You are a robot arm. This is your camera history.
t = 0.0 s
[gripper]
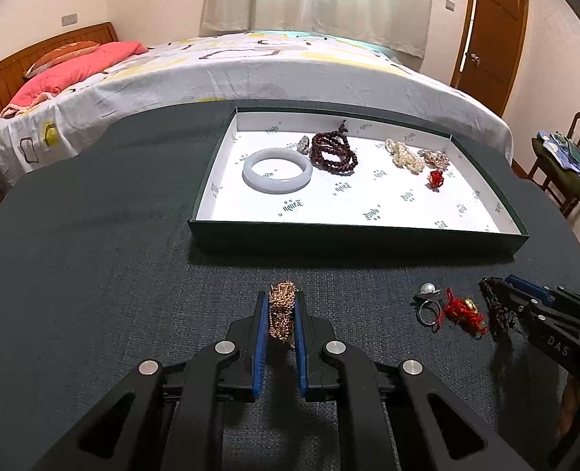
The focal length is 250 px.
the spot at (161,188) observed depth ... 22 cm.
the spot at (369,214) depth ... 21 cm.
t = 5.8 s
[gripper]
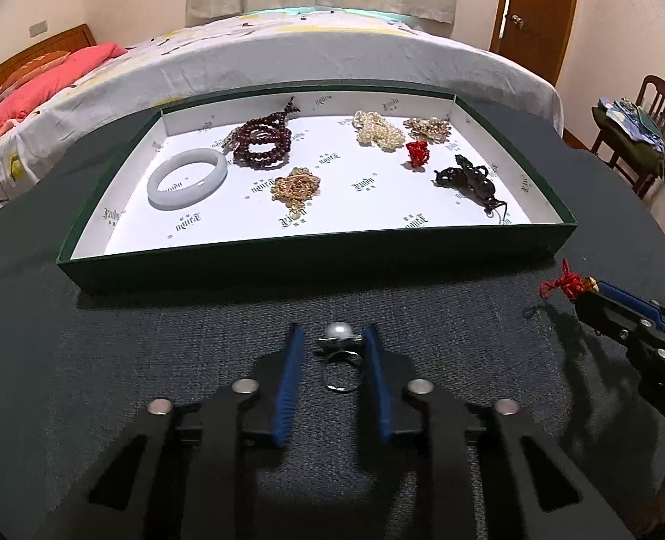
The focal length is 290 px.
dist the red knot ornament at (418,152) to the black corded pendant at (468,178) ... 4 cm.
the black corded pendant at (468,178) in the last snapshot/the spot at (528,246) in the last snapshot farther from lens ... The black corded pendant at (468,178) in the last snapshot.
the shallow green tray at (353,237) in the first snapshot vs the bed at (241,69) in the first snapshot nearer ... The shallow green tray.
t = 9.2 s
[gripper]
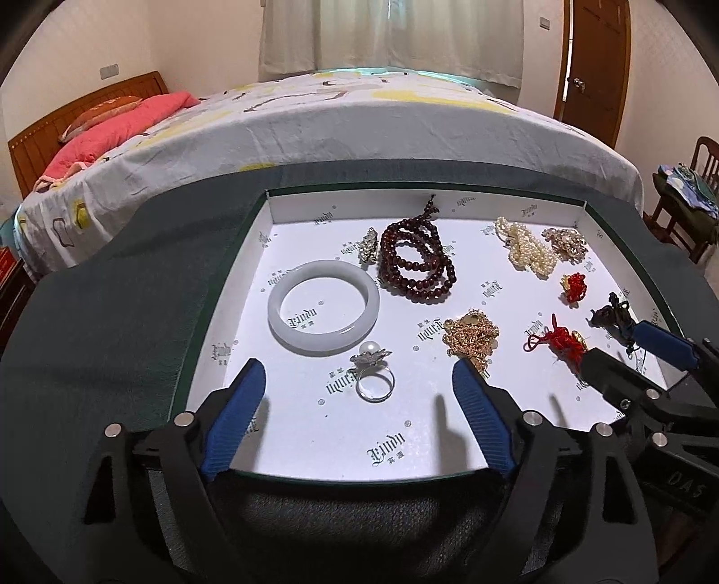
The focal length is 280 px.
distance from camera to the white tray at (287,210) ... 23 cm.
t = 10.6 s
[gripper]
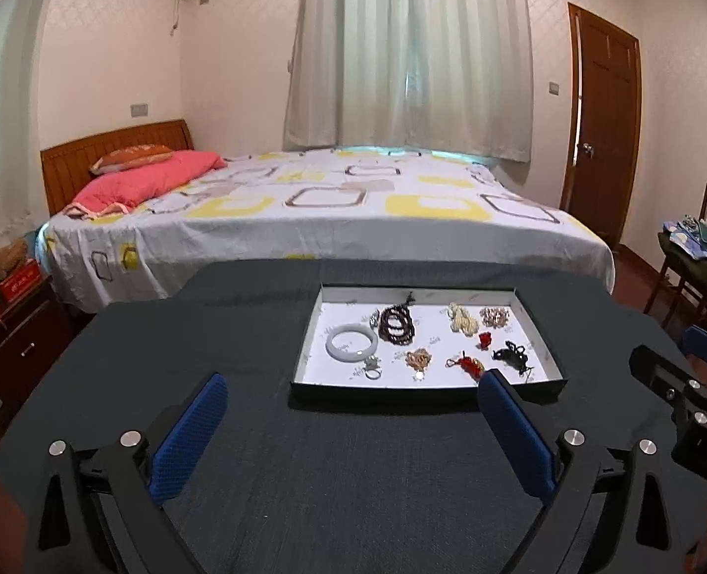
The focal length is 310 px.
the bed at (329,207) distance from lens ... 75 cm.
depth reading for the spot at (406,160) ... 155 cm.
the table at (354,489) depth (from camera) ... 23 cm.
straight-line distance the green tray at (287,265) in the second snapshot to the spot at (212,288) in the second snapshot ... 5 cm.
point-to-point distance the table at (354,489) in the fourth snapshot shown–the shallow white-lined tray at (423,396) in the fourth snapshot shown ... 12 cm.
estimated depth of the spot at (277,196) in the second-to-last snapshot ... 22 cm.
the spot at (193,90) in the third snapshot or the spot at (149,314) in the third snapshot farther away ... The spot at (193,90) in the third snapshot.
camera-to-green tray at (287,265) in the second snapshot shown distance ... 13 cm.
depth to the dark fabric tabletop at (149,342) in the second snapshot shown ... 12 cm.
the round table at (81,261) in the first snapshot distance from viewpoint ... 16 cm.
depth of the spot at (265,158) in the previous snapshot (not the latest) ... 39 cm.
